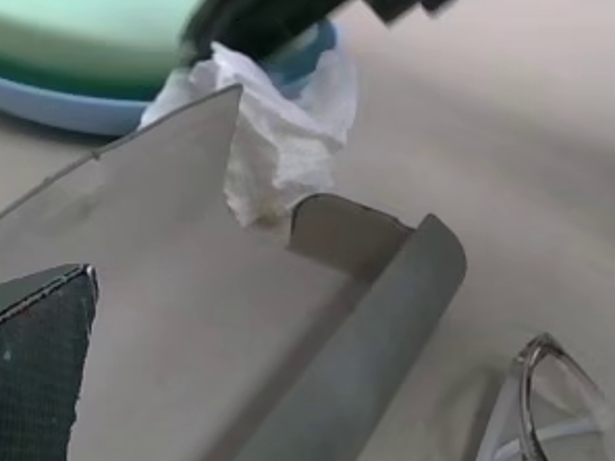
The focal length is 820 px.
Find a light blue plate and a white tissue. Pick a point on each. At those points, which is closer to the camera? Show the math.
Light blue plate: at (90, 115), depth ~ 31.6 cm
White tissue: at (275, 175), depth ~ 27.7 cm
Compare the depths: 27.7 < 31.6
Answer: white tissue
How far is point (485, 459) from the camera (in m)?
0.210
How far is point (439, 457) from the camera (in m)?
0.211
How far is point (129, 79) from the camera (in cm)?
31.4
